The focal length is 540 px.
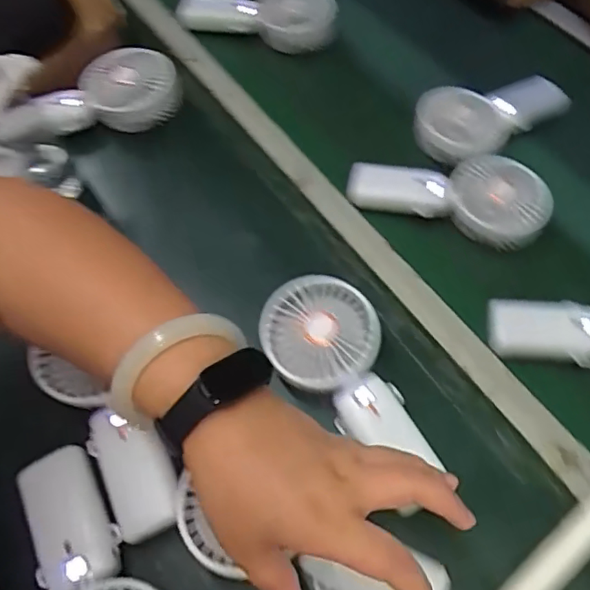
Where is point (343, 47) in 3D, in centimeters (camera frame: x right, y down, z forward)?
(6.0, -29.8, 62.9)

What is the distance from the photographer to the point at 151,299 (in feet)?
1.058

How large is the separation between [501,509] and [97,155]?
48.0cm

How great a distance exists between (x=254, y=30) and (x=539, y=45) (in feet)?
1.131

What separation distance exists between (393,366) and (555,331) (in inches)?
5.57

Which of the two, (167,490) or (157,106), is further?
(157,106)

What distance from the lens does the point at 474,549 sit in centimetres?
39.1

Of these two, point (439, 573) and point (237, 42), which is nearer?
point (439, 573)

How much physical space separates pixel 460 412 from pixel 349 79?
1.495ft

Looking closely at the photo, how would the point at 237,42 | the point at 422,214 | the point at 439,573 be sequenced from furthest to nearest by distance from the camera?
1. the point at 237,42
2. the point at 422,214
3. the point at 439,573

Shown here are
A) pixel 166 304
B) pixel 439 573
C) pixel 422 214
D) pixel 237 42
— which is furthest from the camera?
pixel 237 42

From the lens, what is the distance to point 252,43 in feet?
2.177

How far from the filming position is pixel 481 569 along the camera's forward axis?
0.388 meters

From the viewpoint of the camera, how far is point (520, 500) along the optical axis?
390 millimetres

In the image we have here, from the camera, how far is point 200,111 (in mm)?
568

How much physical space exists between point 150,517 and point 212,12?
55.4cm

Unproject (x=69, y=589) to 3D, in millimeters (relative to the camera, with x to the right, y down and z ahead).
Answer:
(-138, 183, 371)

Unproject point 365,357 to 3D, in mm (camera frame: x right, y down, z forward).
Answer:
(56, 46, 414)

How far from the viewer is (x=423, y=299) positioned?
0.486m

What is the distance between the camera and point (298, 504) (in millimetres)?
271

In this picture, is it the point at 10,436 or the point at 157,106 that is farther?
the point at 157,106

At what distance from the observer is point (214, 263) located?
19.79 inches

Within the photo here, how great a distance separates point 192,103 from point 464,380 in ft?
1.298
